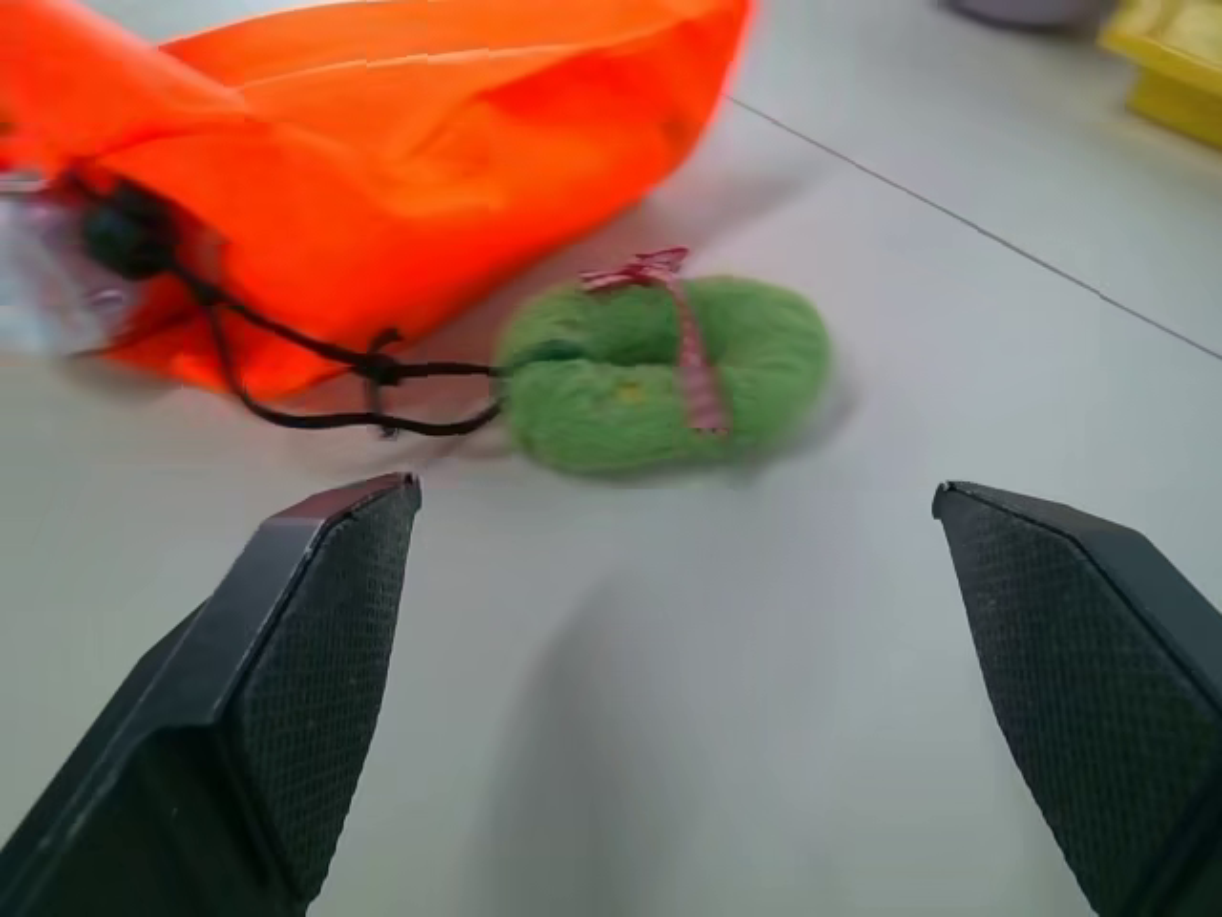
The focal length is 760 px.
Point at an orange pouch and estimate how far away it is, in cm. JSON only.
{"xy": [379, 157], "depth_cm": 15.8}
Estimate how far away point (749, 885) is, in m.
0.109
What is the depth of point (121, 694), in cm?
5.8
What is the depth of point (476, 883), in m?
0.105
